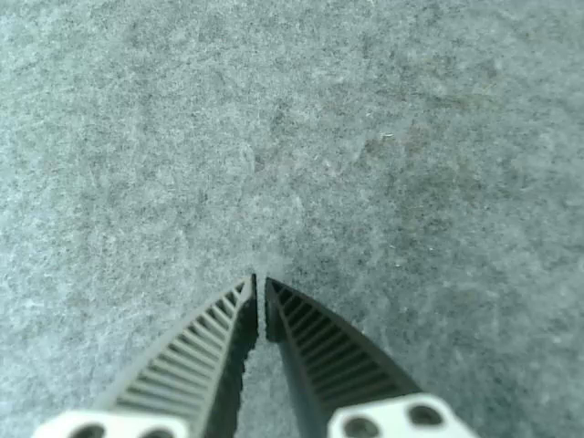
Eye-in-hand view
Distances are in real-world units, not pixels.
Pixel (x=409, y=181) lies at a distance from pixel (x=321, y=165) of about 35 mm.
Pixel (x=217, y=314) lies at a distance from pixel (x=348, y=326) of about 34 mm.
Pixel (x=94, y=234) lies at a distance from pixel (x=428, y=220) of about 132 mm.
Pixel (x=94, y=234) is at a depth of 166 mm.
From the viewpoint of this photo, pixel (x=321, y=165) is 168 mm away.
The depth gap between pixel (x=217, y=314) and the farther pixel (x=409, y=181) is 56 mm.
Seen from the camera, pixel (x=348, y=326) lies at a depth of 106 mm.
